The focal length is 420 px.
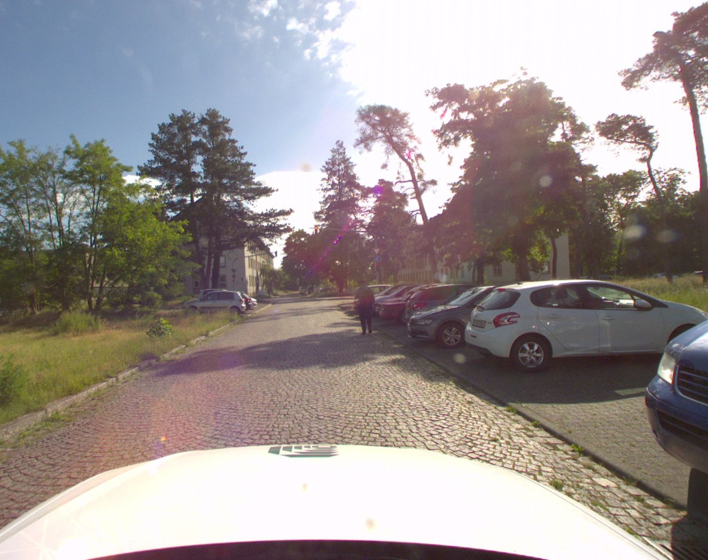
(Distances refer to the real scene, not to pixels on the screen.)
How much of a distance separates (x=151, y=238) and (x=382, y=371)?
19.0 metres

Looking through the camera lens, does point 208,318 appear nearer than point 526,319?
No

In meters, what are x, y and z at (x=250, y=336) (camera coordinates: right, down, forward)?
(-3.41, 1.80, 13.28)

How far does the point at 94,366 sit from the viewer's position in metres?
7.41

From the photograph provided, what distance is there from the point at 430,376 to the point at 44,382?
245 inches

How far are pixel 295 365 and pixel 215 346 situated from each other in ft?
14.7

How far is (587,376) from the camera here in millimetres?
7002

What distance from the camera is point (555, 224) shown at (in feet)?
119

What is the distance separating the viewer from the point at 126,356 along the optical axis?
27.7 ft

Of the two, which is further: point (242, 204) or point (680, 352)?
point (242, 204)

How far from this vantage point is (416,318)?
10738mm

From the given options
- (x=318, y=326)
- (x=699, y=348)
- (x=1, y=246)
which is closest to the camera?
(x=699, y=348)

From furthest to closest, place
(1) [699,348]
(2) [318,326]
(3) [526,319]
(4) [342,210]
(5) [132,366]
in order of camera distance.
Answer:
(4) [342,210]
(2) [318,326]
(5) [132,366]
(3) [526,319]
(1) [699,348]

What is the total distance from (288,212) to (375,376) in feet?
129

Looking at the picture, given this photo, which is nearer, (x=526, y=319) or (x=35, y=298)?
(x=526, y=319)

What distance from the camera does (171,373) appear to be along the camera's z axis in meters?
7.49

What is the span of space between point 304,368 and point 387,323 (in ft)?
31.5

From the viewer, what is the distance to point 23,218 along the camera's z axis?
21402 millimetres

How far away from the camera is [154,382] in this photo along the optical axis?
6.89 m

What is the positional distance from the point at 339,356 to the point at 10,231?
20125 millimetres

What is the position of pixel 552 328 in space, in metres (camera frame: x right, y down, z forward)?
(3.22, 0.79, 7.51)

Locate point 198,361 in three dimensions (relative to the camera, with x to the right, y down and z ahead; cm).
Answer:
(-343, 175, 876)

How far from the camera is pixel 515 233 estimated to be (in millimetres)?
25189
